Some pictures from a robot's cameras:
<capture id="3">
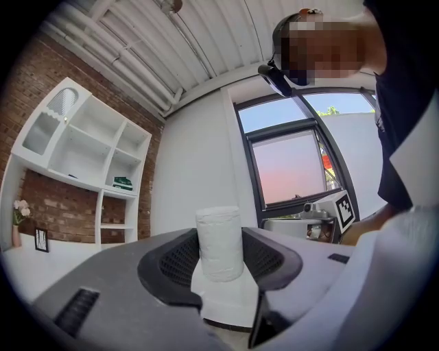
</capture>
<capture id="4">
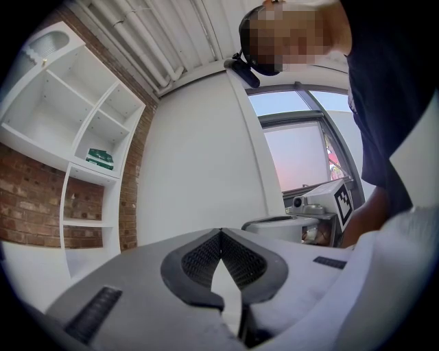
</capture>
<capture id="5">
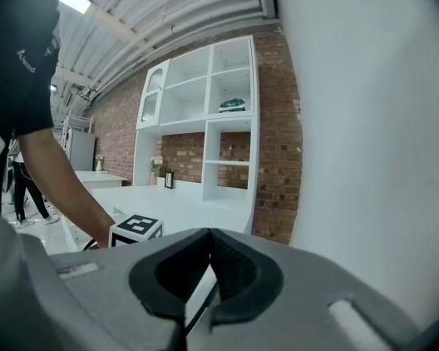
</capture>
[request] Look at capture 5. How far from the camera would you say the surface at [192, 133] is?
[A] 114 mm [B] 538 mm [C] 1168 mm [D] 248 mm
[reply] [C]
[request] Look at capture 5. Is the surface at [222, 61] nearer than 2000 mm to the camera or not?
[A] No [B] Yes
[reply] [B]
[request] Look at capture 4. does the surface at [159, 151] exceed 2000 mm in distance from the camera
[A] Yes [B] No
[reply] [B]
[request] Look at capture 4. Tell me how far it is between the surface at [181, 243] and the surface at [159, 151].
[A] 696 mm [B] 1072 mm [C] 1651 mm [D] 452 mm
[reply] [B]
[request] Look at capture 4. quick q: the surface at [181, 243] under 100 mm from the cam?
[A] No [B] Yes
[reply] [B]
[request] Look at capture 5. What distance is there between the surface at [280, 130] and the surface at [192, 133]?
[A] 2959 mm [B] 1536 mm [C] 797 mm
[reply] [C]
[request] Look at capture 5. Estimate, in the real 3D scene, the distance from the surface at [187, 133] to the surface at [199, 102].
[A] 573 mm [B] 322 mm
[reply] [B]
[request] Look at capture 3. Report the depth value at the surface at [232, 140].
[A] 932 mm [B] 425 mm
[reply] [A]
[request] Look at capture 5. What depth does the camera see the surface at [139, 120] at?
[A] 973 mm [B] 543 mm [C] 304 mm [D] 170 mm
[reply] [A]
